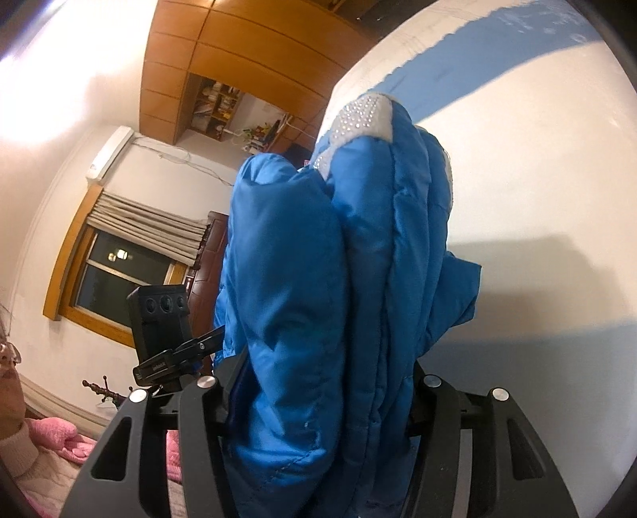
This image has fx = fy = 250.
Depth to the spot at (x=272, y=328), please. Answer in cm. Close to 6.5 centimeters.
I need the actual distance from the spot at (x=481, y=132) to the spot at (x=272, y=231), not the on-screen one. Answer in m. I get 0.271 meters.
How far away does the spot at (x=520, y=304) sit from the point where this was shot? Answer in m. Approximately 0.129 meters.
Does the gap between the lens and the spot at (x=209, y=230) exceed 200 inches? no
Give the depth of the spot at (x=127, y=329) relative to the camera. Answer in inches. Estimated at 75.5 inches.
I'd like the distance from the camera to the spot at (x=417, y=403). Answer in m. Its depth is about 0.073 meters.
